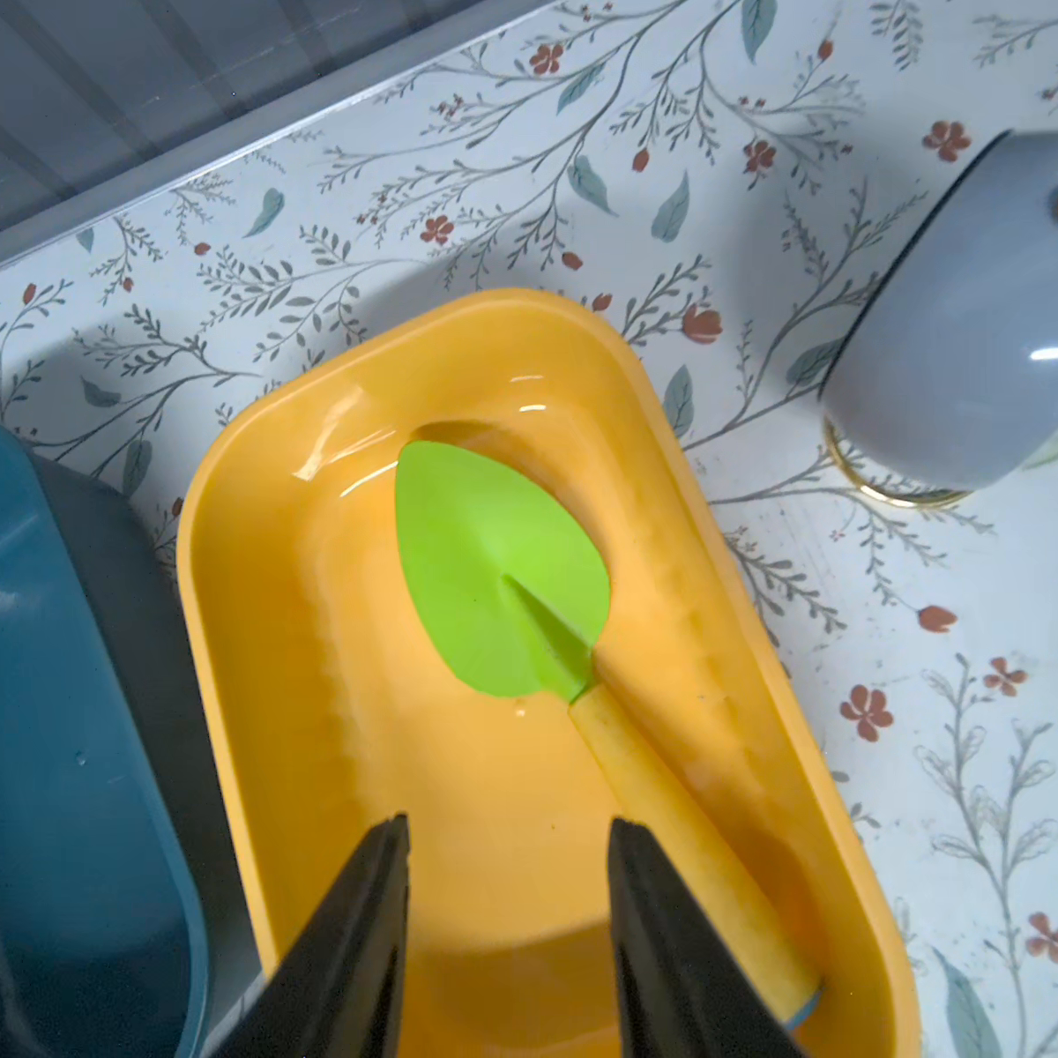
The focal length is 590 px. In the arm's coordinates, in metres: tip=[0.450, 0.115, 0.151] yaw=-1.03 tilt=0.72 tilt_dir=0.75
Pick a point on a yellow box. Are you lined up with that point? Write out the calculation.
Yellow box: pixel (349, 733)
Where the gripper would land, going straight down: (582, 752)
Offset right in the picture ≈ -0.092 m
Offset up in the picture ≈ 0.005 m
Picture right, in the arm's axes = (cos(yaw), sin(yaw)) = (cos(-1.03), sin(-1.03)) = (0.515, -0.857)
Picture up, in the arm's axes = (-sin(yaw), cos(yaw)) = (0.857, 0.515)
Move = offset right · picture right + offset up · picture up = -0.092 · (0.515, -0.857) + 0.005 · (0.857, 0.515) = (-0.043, 0.081) m
New position = tip + move = (0.450, 0.115) + (-0.043, 0.081) = (0.407, 0.196) m
Distance to move = √((-0.043)² + 0.081²) = 0.092 m
Lined up (within 0.02 m)? 0.092 ≥ 0.02, so no
